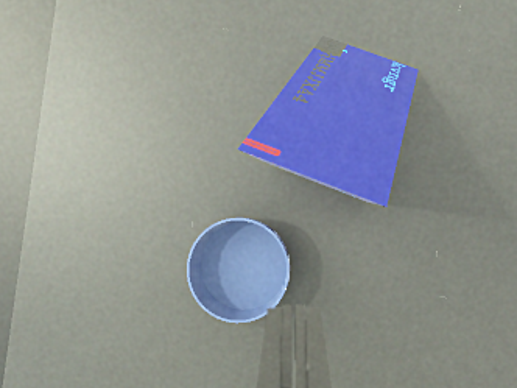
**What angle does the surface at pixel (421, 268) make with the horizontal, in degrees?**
0°.

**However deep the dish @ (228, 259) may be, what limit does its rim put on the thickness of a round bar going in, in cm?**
6 cm.

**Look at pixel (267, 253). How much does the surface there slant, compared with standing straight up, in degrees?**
90°.

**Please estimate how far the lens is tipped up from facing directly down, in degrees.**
9°.

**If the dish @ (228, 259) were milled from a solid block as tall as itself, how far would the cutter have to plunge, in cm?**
2 cm.

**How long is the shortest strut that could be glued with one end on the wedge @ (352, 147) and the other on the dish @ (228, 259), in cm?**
3 cm.

